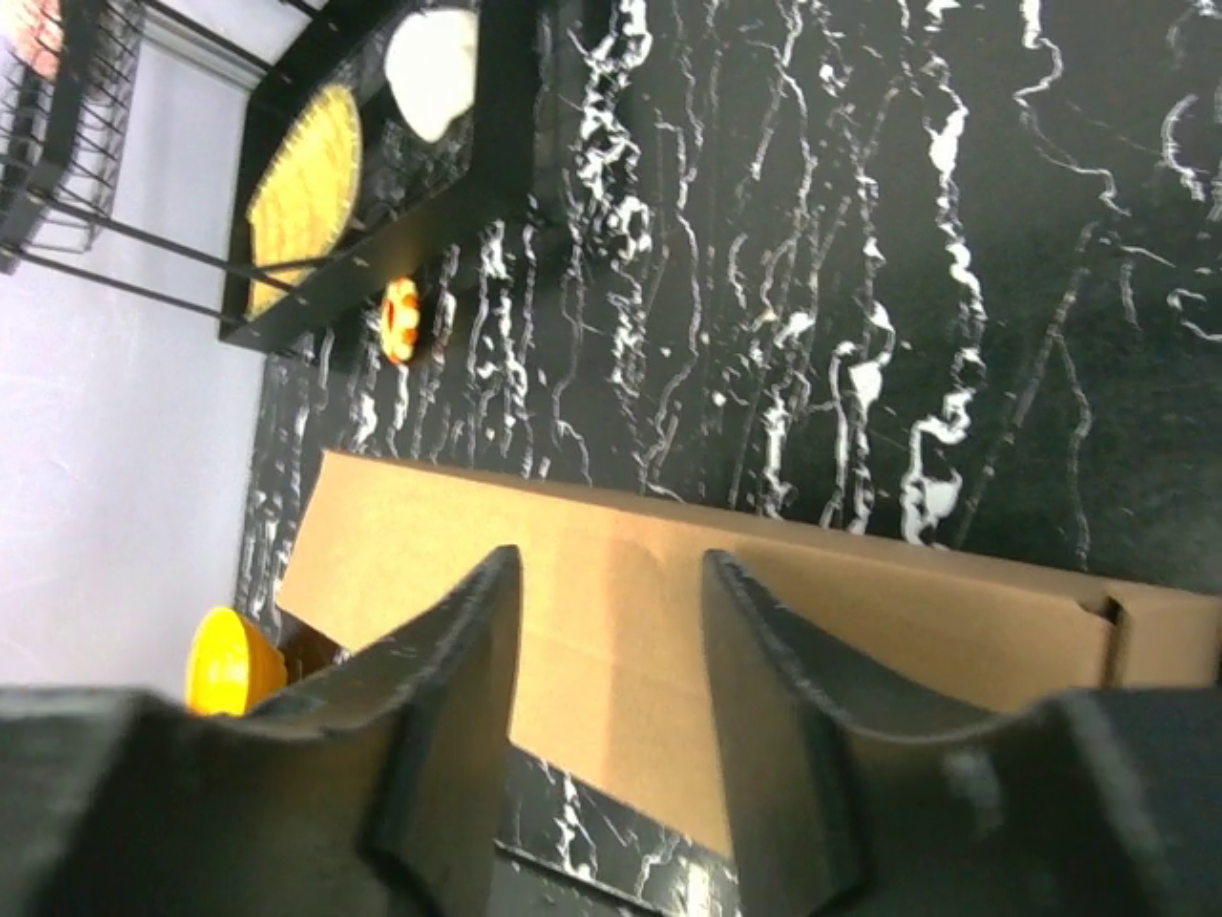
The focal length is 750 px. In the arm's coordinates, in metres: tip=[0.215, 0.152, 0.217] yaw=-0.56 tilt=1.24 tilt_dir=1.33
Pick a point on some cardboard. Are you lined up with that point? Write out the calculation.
Cardboard: at (999, 635)
Going straight down, the gripper lands at: (670, 571)
Gap right in the image ≈ 0.065 m
Gap up in the image ≈ -0.016 m
Image right, in the arm's axes = (cos(yaw), sin(yaw)) = (cos(-0.56), sin(-0.56)) = (0.847, -0.531)
Image up, in the arm's axes = (-sin(yaw), cos(yaw)) = (0.531, 0.847)
Move = gap right · image right + gap up · image up = 0.065 · (0.847, -0.531) + (-0.016) · (0.531, 0.847) = (0.047, -0.048) m
New position = tip + move = (0.215, 0.152) + (0.047, -0.048) = (0.262, 0.104) m
Distance to move = √(0.047² + (-0.048)²) = 0.067 m
Lined up (within 0.02 m)? 0.067 ≥ 0.02, so no
